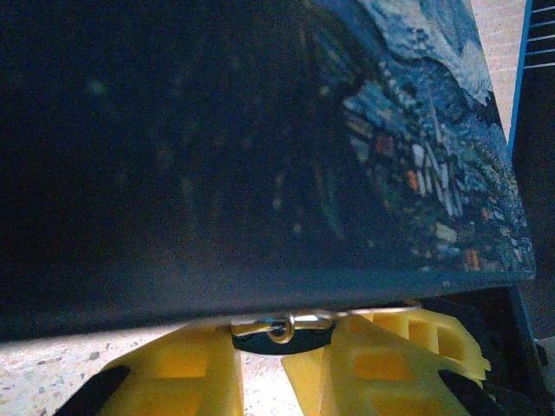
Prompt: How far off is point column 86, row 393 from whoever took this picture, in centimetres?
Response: 5.5 centimetres

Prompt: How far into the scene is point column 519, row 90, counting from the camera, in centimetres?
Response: 49.9 centimetres

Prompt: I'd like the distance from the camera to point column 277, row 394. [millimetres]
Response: 208 millimetres

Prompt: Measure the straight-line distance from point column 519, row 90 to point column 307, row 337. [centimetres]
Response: 58.9 centimetres

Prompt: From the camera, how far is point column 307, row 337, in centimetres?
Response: 7.5 centimetres

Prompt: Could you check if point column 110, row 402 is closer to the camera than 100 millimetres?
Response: Yes

